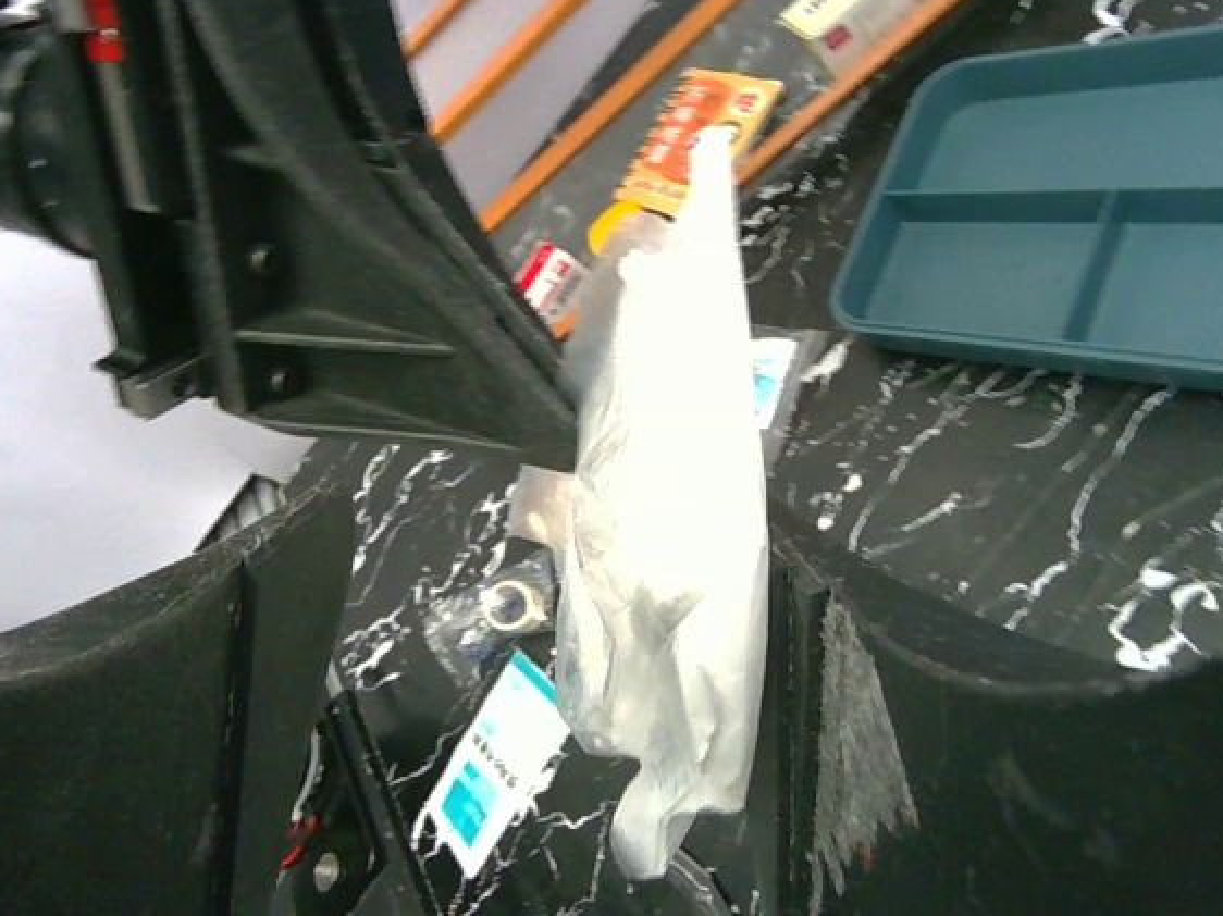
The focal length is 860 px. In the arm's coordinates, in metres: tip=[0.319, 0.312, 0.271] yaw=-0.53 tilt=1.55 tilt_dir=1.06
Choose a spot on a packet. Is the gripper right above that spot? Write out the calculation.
Packet: at (673, 525)
Spot straight below the gripper: (994, 773)
Offset right in the picture ≈ 0.026 m, after correcting for the viewing angle (in raw pixels, the point is left of the landing spot)
Offset up in the picture ≈ -0.013 m, after correcting for the viewing angle (in raw pixels, the point is above the landing spot)
Picture right, in the arm's axes = (cos(yaw), sin(yaw)) = (cos(-0.53), sin(-0.53)) = (0.863, -0.506)
Picture up, in the arm's axes = (-sin(yaw), cos(yaw)) = (0.506, 0.863)
Move = offset right * picture right + offset up * picture up = 0.026 * (0.863, -0.506) + (-0.013) * (0.506, 0.863) = (0.016, -0.024) m
Goal = tip + move = (0.319, 0.312) + (0.016, -0.024) = (0.335, 0.288) m
Length of the move = sqrt(0.016^2 + (-0.024)^2) = 0.029 m
Lined up (within 0.02 m)? 0.029 >= 0.02, so no
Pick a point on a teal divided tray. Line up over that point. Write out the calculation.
Teal divided tray: at (1054, 242)
Spot straight below the gripper: (994, 773)
Offset right in the picture ≈ 0.094 m
Offset up in the picture ≈ 0.206 m
Picture right, in the arm's axes = (cos(yaw), sin(yaw)) = (cos(-0.53), sin(-0.53)) = (0.863, -0.506)
Picture up, in the arm's axes = (-sin(yaw), cos(yaw)) = (0.506, 0.863)
Move = offset right * picture right + offset up * picture up = 0.094 * (0.863, -0.506) + 0.206 * (0.506, 0.863) = (0.185, 0.130) m
Goal = tip + move = (0.319, 0.312) + (0.185, 0.130) = (0.504, 0.442) m
Length of the move = sqrt(0.185^2 + 0.130^2) = 0.226 m
Lined up before the move (within 0.02 m)? 0.226 >= 0.02, so no
